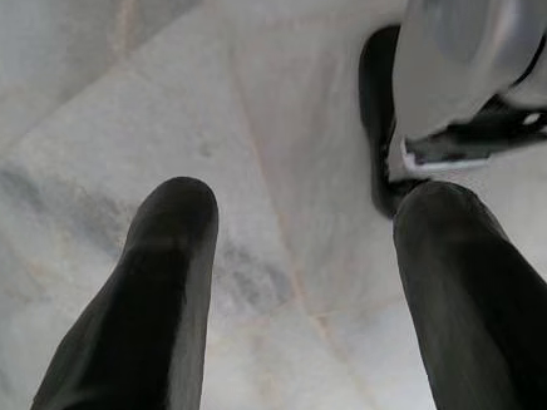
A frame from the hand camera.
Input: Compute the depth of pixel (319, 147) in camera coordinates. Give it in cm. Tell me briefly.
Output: I'd say 55.9 cm.
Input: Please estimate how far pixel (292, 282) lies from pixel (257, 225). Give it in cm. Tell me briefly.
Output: The distance is about 7.7 cm.
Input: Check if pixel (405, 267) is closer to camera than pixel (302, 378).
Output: yes
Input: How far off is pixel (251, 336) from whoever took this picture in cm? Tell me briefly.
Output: About 60.1 cm.
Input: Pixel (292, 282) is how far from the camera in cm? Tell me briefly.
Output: Roughly 58.6 cm.
